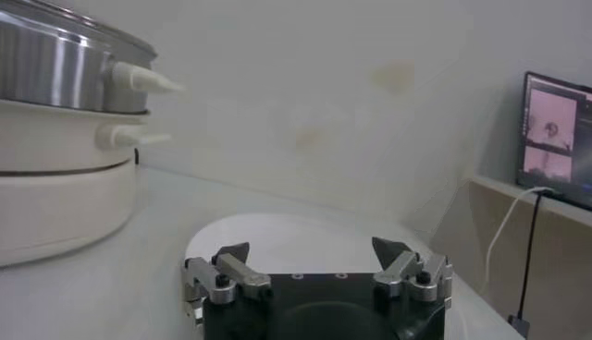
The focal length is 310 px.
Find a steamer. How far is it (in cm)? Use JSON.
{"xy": [55, 200], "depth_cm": 27.4}
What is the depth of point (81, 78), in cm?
26.6
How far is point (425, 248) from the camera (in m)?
0.623
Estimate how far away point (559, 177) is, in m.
0.642
